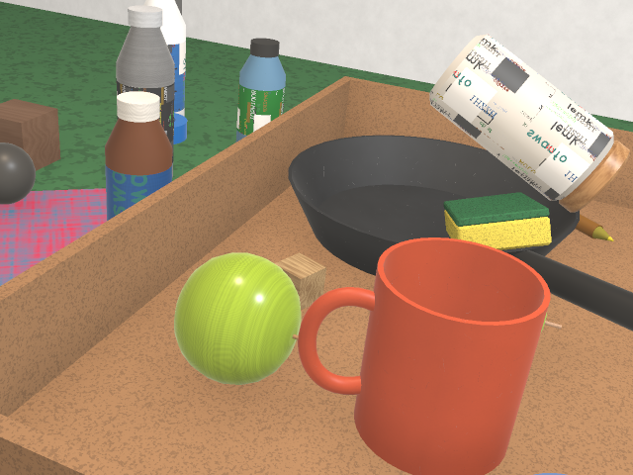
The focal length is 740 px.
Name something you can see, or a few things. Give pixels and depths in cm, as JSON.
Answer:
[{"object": "mug", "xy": [437, 361], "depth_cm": 35.8}, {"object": "sponge", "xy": [498, 221], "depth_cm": 54.1}, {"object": "pan", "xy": [411, 207], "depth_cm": 68.6}, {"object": "cube", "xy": [22, 129], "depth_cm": 65.9}]

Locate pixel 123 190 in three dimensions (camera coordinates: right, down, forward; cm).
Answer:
(-13.9, -3.4, 52.7)

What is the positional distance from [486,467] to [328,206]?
1.056 feet

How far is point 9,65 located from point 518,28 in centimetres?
207.2

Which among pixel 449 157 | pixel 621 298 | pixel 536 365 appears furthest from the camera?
pixel 449 157

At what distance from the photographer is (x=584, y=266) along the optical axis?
0.623 metres

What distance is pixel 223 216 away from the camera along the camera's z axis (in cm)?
58.6

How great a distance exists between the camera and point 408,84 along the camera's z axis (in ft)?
3.584

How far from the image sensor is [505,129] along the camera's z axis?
1.889ft

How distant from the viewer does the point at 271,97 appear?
77.1 cm

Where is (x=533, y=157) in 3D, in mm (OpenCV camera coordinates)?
(165, -61, 576)

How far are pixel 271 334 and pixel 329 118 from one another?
1.333ft

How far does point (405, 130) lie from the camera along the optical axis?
31.47 inches

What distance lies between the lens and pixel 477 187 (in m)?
0.716

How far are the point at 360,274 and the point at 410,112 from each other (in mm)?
277

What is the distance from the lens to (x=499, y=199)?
1.999 feet

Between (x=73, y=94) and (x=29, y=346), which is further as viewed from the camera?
(x=73, y=94)

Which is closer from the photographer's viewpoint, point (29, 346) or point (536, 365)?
point (29, 346)
